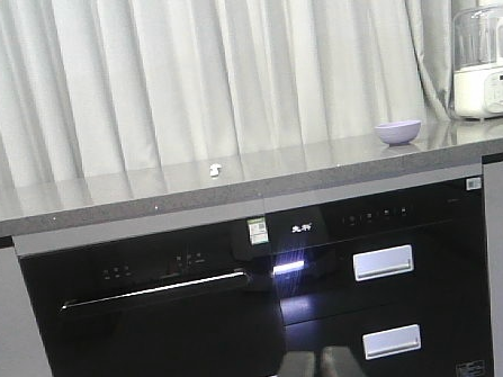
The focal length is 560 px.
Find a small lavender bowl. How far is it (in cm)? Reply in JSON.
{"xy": [402, 132], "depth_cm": 155.3}
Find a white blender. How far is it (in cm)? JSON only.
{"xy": [487, 70], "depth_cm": 184.5}
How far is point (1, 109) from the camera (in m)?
1.83
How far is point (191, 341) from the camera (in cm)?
145.5
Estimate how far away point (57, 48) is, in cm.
181.1
